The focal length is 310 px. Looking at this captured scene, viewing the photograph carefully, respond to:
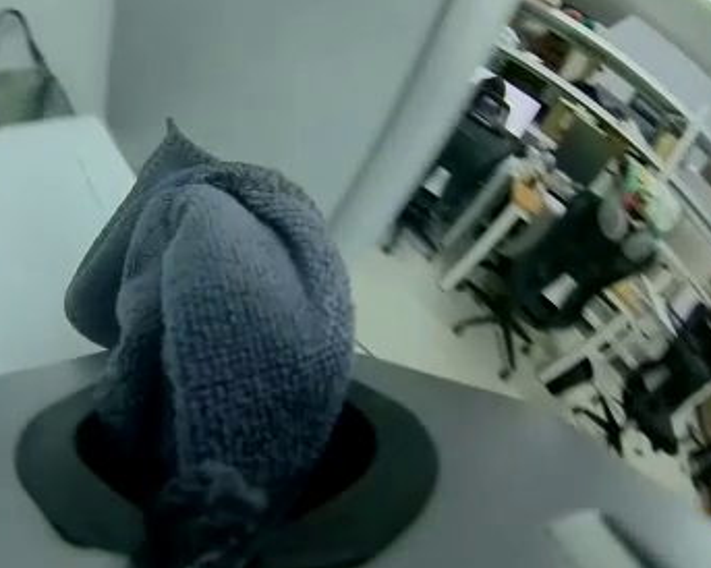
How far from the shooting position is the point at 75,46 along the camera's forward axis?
0.32 metres

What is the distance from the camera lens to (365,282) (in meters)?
1.80

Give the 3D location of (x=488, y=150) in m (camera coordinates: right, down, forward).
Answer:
(0.722, -0.639, 1.580)

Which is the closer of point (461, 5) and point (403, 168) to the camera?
point (461, 5)

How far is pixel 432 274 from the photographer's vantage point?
6.908ft

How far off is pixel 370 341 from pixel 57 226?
5.032ft

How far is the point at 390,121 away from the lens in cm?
32.9

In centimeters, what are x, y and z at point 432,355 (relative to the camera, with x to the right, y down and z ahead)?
(40.1, 37.3, 176.6)

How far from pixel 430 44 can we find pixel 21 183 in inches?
15.26

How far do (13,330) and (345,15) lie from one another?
0.40 metres

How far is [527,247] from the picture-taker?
5.406 feet

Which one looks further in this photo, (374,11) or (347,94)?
(347,94)

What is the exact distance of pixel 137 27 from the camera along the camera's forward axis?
1.015 ft

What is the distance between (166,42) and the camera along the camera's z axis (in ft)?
1.05

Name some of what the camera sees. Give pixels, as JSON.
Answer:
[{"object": "cloth", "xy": [224, 282]}]

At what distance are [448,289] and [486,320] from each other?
0.29 meters

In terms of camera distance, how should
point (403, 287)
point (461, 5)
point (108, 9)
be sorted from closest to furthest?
1. point (461, 5)
2. point (108, 9)
3. point (403, 287)

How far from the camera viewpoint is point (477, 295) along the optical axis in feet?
6.94
